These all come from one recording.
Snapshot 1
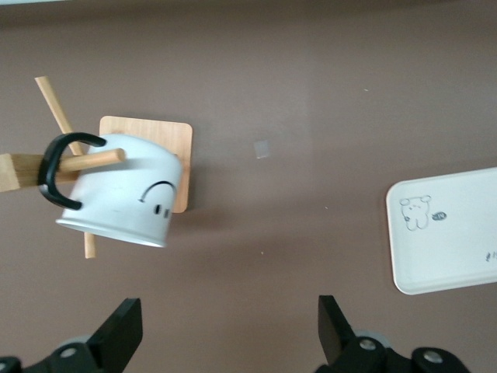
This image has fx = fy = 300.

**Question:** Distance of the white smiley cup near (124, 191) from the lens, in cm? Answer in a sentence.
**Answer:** Its depth is about 24.9 centimetres.

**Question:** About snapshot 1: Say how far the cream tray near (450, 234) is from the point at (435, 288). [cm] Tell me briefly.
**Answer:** Roughly 11.0 centimetres.

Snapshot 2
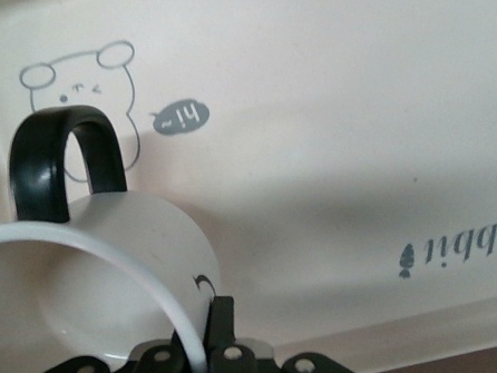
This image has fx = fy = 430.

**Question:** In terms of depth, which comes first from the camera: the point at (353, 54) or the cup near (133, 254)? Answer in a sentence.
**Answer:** The cup near (133, 254) sits closer.

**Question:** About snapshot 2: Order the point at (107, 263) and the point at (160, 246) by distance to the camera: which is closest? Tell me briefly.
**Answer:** The point at (160, 246).

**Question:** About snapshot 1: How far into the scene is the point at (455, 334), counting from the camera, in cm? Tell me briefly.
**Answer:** Roughly 59.2 centimetres.

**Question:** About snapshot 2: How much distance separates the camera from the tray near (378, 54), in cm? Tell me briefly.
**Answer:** About 20.4 centimetres from the camera.

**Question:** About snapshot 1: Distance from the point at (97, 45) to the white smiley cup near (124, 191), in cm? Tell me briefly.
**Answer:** roughly 40.2 centimetres

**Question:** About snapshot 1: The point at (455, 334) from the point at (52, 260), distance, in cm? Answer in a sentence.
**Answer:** They're about 78.7 centimetres apart.

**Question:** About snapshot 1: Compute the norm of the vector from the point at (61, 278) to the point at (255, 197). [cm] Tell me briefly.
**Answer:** Around 38.9 centimetres, point to point.

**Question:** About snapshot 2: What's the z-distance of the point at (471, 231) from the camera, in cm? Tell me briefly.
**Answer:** About 21.4 centimetres from the camera.

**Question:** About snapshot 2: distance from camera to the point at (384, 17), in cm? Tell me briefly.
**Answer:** Roughly 20.2 centimetres.

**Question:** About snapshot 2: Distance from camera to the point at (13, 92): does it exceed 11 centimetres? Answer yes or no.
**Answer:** Yes.

